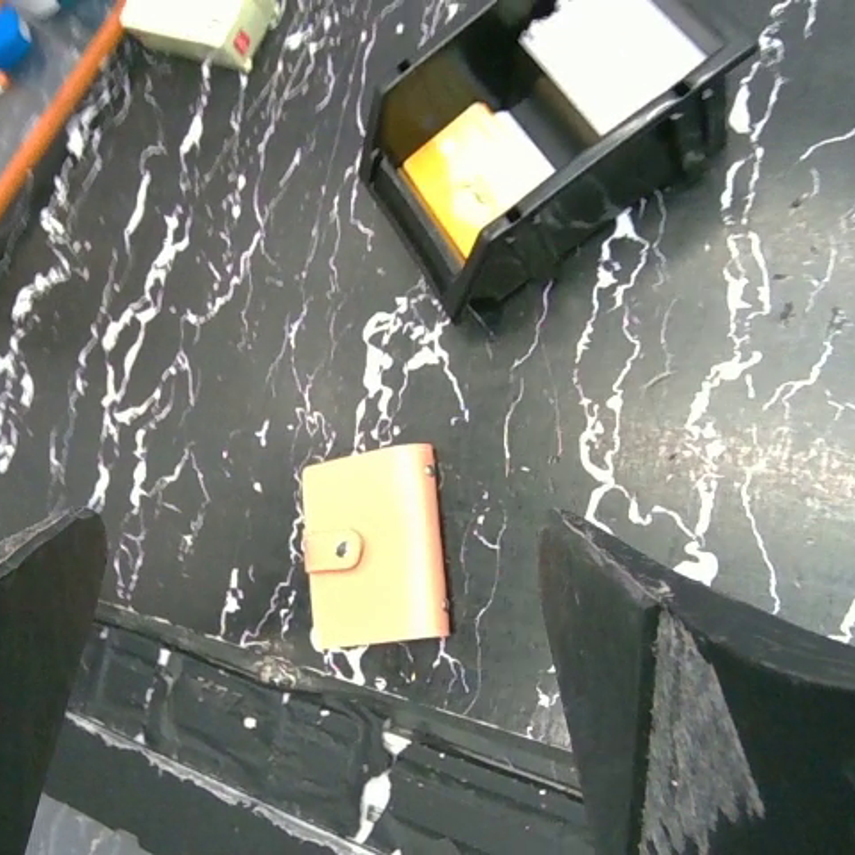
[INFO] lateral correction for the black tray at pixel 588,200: right
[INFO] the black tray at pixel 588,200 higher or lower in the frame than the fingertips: higher
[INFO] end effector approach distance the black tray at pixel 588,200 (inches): 9.9
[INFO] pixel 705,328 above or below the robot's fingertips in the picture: above
